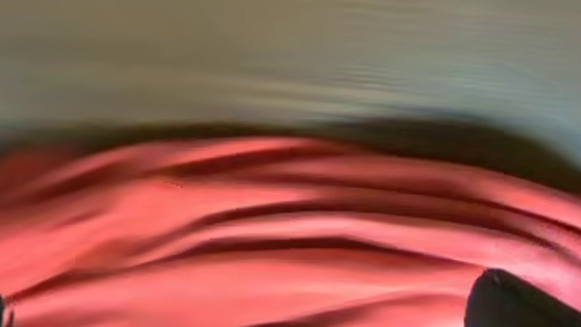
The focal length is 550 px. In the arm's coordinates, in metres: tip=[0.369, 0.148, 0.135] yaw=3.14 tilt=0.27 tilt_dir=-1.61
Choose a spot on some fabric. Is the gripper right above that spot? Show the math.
Fabric: at (215, 262)
Where the gripper would land: (229, 123)
Error right in the image ≈ -0.005 m
Error up in the image ≈ -0.056 m
Image right, in the arm's axes = (cos(yaw), sin(yaw)) = (cos(3.14), sin(3.14)) = (-1.000, 0.002)
Image up, in the arm's axes = (-sin(yaw), cos(yaw)) = (-0.002, -1.000)
Move = error right · image right + error up · image up = -0.005 · (-1.000, 0.002) + (-0.056) · (-0.002, -1.000) = (0.005, 0.056) m
Target = tip + move = (0.369, 0.148) + (0.005, 0.056) = (0.374, 0.204) m
Length of the move = √(0.005² + 0.056²) = 0.056 m
Lined up (within 0.02 m)? 0.056 ≥ 0.02, so no
